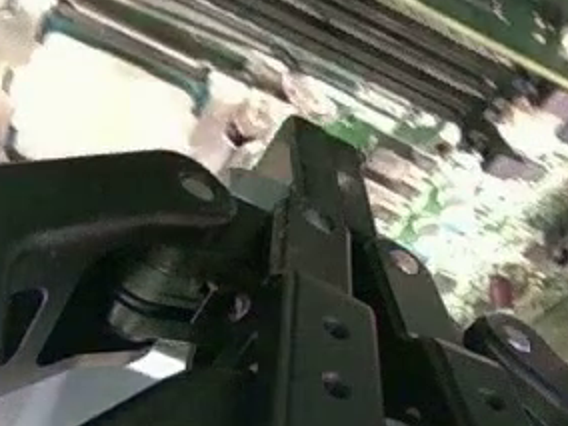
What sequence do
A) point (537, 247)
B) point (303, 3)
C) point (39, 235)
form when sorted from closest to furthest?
point (39, 235)
point (303, 3)
point (537, 247)

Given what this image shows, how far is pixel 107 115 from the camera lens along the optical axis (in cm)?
19.8

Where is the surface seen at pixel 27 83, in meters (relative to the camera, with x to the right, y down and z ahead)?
(-0.064, -0.033, 0.196)

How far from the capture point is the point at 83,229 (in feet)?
0.313

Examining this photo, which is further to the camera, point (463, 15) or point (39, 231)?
point (463, 15)

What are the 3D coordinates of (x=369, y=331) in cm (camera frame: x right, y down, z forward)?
(1.0, 1.4, 9.8)

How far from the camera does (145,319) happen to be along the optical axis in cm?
11.1

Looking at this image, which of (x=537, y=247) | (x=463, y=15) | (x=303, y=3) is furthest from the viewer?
(x=537, y=247)

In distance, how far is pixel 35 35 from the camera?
18.6 centimetres

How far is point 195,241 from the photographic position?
0.367 feet

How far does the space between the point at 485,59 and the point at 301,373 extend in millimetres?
117

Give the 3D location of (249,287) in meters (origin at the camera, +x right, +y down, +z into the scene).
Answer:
(-0.005, 0.011, 0.118)

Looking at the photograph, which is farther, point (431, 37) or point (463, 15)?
point (431, 37)

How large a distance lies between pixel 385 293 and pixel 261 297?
0.079 ft

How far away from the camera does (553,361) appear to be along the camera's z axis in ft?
0.404

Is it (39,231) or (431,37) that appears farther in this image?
(431,37)

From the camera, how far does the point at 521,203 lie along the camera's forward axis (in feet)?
0.687

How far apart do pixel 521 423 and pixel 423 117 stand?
113 mm

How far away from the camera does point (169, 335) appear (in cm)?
11.3

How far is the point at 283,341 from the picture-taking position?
0.088m

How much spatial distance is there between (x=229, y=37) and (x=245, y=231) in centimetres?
7.8

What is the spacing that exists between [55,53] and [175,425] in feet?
0.433
